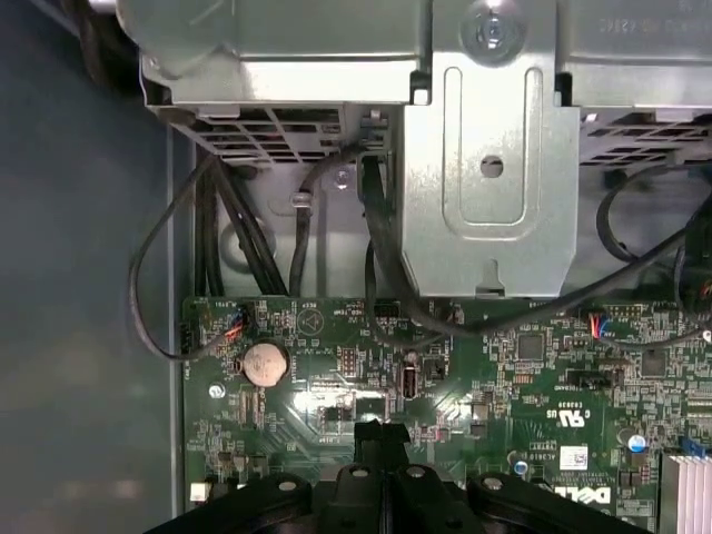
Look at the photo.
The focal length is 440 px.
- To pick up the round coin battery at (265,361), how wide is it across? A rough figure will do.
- 20 millimetres.
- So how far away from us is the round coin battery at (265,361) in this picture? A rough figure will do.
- 201 millimetres.
